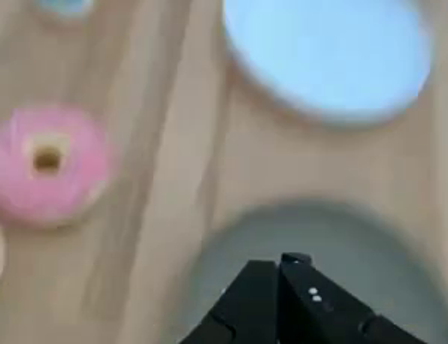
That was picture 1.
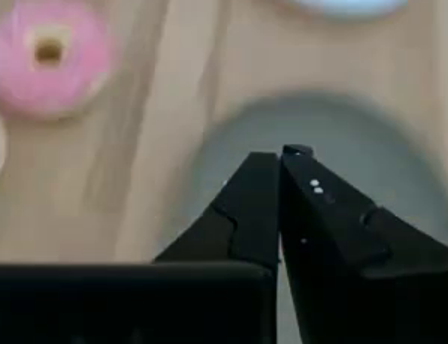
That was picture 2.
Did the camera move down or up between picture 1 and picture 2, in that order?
Down.
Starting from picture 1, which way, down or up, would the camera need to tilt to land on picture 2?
Down.
